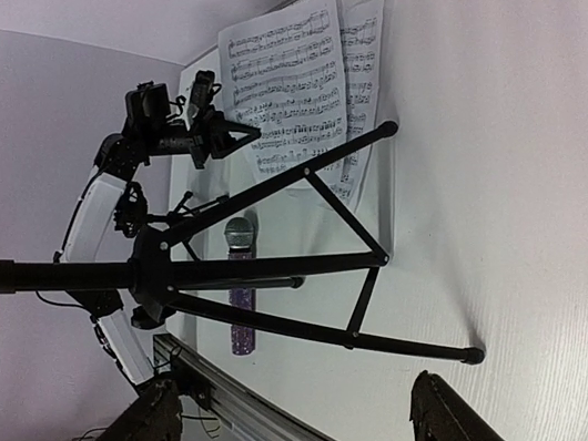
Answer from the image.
1. Which is closer to where the photo was taken from, the surface at (x=289, y=101) or the surface at (x=525, y=172)?
surface at (x=525, y=172)
2. depth of the surface at (x=558, y=345)
(Unit: cm) Digits only.
28.7
3. What's the depth to the surface at (x=3, y=360) in cm? Digits only.
68.7
4. How far does the camera sit from the surface at (x=208, y=431) in cm? Digits only.
77.1
5. Which is closest to the camera between the surface at (x=199, y=272) and the surface at (x=269, y=382)?
surface at (x=199, y=272)
6. Now find how far the surface at (x=3, y=360) is from the surface at (x=269, y=382). (Unit: cm) Digits only.
65.4
7. How far do you reckon the surface at (x=525, y=172) is from the surface at (x=199, y=272) in cm? Digits only.
31.0
